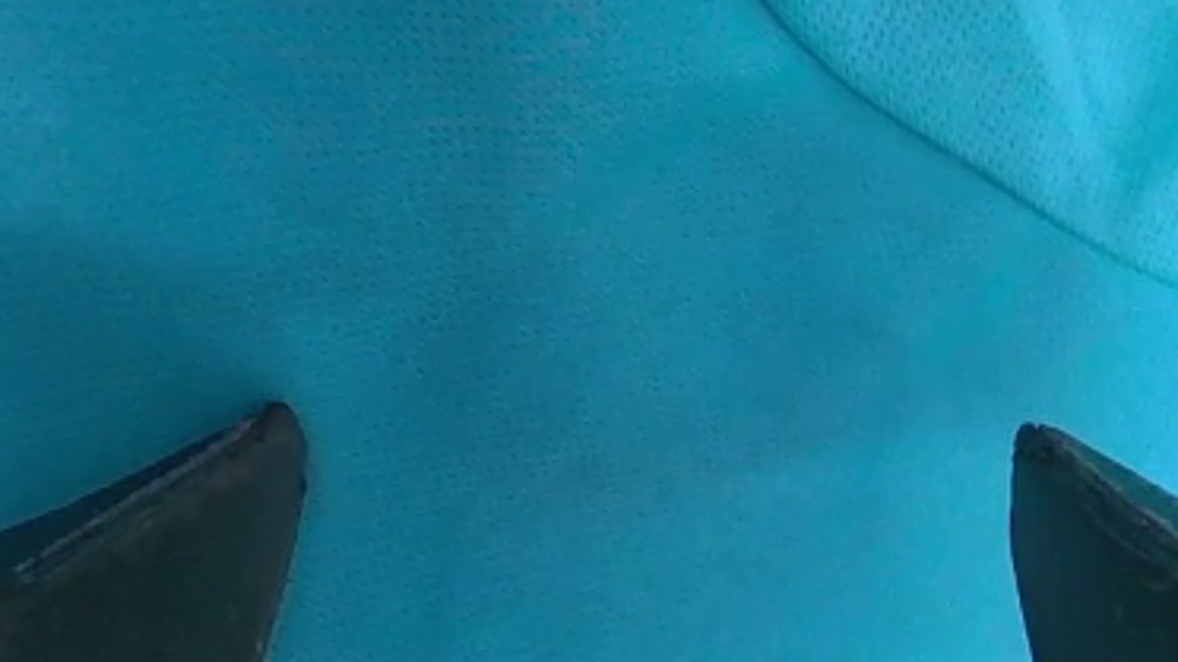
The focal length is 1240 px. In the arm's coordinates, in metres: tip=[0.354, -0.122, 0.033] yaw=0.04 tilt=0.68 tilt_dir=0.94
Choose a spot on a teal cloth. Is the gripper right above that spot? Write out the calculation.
Teal cloth: pixel (691, 30)
Going straight down, the gripper lands at: (590, 384)
Offset right in the picture ≈ 0.015 m
Offset up in the picture ≈ 0.045 m
Picture right, in the arm's axes = (cos(yaw), sin(yaw)) = (cos(0.04), sin(0.04)) = (0.999, 0.040)
Picture up, in the arm's axes = (-sin(yaw), cos(yaw)) = (-0.040, 0.999)
Move = offset right * picture right + offset up * picture up = 0.015 * (0.999, 0.040) + 0.045 * (-0.040, 0.999) = (0.013, 0.046) m
New position = tip + move = (0.354, -0.122) + (0.013, 0.046) = (0.367, -0.076) m
Distance to move = sqrt(0.013^2 + 0.046^2) = 0.048 m
Lined up (within 0.02 m)? 0.048 >= 0.02, so no
